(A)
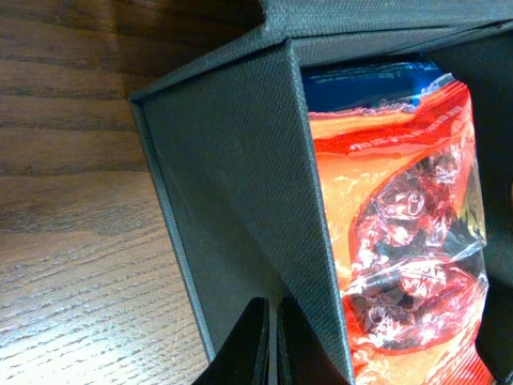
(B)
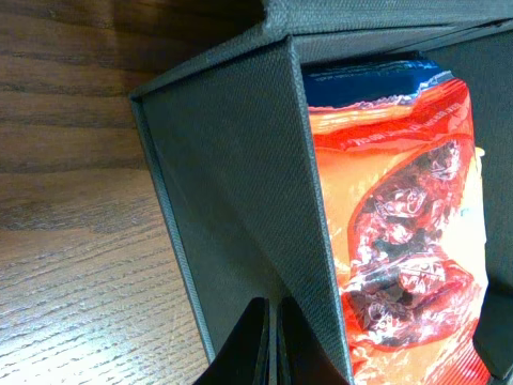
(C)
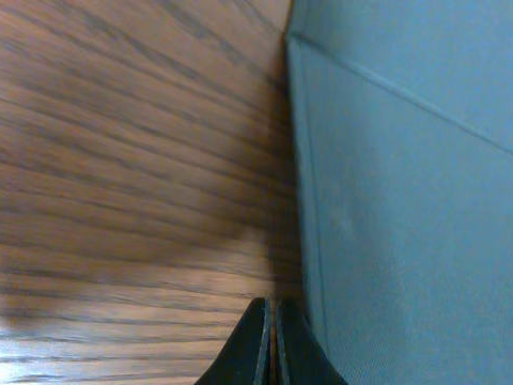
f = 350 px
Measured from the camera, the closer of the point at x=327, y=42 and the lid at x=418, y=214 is the point at x=327, y=42.
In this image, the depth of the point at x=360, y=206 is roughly 5.0in.
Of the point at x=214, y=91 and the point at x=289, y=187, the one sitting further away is the point at x=289, y=187.
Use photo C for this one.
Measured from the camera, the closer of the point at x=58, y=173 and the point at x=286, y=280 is the point at x=58, y=173.
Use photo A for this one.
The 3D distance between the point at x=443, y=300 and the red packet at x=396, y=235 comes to 1.6in.
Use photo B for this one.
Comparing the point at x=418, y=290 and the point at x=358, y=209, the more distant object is the point at x=418, y=290.
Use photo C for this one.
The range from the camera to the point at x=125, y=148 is 3.7in.
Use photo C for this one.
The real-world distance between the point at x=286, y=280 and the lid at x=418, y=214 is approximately 2.5in.
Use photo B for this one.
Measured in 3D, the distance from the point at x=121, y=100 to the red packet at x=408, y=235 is 4.4in.
